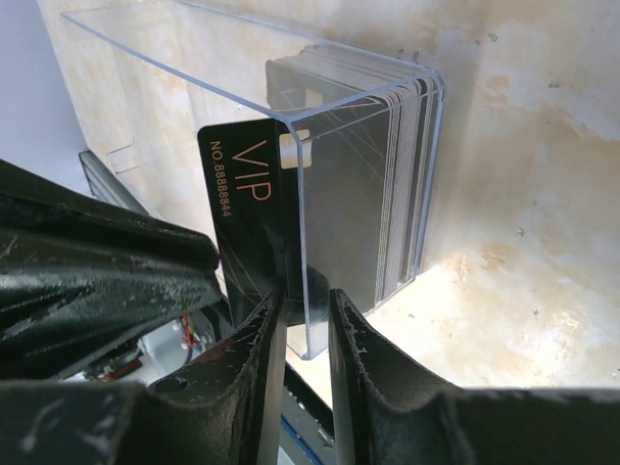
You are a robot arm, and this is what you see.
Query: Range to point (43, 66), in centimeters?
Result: roughly 59.9 cm
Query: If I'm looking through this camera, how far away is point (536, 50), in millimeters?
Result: roughly 116 mm
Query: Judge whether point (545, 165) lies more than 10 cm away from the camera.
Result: yes
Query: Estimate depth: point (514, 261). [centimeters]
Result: roughly 14.9 cm
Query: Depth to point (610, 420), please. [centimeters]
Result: roughly 3.1 cm
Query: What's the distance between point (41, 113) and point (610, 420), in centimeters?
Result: roughly 74.3 cm
